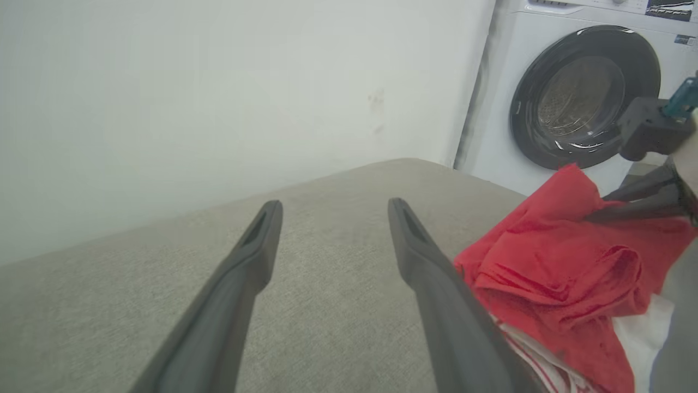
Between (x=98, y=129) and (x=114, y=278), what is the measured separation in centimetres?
29.5

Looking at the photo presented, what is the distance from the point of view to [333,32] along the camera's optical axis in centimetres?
60.8

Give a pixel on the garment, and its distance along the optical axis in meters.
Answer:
(550, 262), 0.242 meters

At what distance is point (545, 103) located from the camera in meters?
0.959

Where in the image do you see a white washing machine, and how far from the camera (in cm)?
(578, 98), 90.5 cm

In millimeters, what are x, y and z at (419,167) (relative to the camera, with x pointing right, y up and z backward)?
(156, 41, -586)

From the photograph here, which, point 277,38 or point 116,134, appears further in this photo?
point 277,38

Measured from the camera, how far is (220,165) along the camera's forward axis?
553mm

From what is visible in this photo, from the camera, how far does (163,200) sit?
19.93 inches

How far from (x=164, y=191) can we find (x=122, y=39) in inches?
10.23

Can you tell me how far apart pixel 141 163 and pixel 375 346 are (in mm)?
494

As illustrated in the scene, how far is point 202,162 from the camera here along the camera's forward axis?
0.527 m

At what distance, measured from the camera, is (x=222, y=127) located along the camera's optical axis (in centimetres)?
52.8

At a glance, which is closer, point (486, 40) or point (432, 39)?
point (432, 39)

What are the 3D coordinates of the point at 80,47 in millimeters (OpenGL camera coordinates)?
(-387, 201, -363)

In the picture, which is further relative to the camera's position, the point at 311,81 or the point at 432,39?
the point at 432,39

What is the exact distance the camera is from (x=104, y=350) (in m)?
0.184

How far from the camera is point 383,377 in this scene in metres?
0.183

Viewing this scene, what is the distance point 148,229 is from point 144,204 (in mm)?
193
